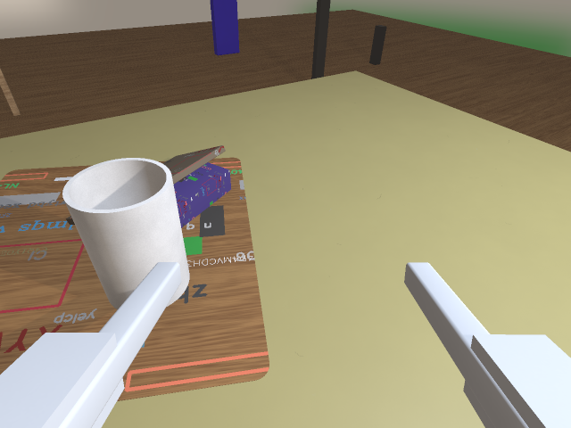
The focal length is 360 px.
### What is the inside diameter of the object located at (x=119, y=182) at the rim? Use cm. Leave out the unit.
6.1

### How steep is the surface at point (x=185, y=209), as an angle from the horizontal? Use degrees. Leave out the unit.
90

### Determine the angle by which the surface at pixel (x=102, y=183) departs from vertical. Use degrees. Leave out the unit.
1

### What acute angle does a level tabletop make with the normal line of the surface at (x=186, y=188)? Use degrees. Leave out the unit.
90

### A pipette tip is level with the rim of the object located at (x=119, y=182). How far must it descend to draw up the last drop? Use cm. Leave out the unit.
9.4

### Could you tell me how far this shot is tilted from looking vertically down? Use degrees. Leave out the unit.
52

